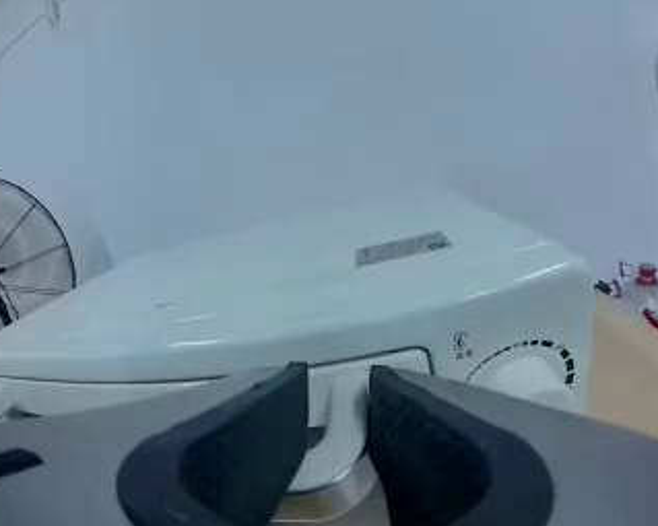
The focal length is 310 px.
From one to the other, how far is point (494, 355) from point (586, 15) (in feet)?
4.22

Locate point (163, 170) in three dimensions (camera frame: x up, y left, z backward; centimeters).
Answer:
(31.8, 59.5, -100.5)

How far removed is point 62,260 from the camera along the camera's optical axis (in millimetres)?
989

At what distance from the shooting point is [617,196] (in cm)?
85.0

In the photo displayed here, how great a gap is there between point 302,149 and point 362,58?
34.1 centimetres

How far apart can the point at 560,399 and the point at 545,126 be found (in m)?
1.03

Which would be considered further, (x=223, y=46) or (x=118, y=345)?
(x=223, y=46)

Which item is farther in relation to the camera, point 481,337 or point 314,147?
point 314,147

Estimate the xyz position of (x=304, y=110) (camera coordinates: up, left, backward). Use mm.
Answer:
(471, 79, -886)

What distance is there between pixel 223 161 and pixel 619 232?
145.6 centimetres

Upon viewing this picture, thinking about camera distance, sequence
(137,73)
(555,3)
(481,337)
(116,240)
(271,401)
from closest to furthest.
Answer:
(271,401) → (481,337) → (555,3) → (137,73) → (116,240)

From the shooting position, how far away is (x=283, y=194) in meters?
0.98

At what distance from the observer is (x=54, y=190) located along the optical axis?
110.2 cm

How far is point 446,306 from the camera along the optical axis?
0.11 meters

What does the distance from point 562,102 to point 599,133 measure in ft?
0.60

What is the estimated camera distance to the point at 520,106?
0.80 metres

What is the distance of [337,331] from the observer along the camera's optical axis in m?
0.12

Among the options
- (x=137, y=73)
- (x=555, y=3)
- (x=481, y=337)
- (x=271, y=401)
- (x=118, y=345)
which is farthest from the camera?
(x=137, y=73)

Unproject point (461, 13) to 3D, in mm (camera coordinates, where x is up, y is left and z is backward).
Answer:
(759, -411, -725)

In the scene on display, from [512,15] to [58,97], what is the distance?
69.91 inches

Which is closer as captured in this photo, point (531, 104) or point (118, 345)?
point (118, 345)

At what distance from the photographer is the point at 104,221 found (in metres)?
1.11

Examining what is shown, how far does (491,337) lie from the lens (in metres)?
0.11
